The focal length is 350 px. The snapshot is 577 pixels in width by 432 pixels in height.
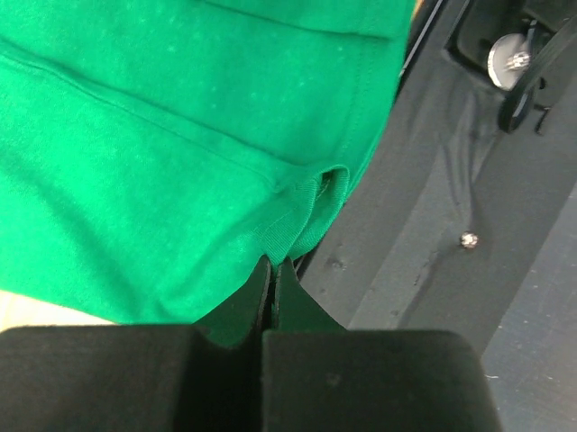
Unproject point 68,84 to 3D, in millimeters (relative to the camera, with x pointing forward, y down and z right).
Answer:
(167, -65, -107)

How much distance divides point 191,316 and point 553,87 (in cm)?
23.1

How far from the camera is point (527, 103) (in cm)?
17.6

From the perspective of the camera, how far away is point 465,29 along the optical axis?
0.600 feet

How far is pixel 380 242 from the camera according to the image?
0.197m

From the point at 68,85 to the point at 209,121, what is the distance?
0.068 m

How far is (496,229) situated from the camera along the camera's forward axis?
0.669 ft

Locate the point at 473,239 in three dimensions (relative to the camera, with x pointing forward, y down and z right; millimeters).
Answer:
(202, 11, 105)

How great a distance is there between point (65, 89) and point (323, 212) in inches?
5.39

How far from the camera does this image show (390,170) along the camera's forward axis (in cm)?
19.3

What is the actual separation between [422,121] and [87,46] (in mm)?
173

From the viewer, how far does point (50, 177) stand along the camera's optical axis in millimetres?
169

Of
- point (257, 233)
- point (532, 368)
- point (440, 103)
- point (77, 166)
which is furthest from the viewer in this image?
point (532, 368)

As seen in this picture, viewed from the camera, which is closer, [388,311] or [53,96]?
[53,96]

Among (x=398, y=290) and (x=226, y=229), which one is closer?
(x=226, y=229)

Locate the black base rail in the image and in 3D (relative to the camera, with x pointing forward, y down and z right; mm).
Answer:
(469, 270), at (205, 29, 104)

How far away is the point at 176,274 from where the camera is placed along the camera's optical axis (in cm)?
17.8

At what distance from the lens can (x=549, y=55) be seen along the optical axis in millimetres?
168
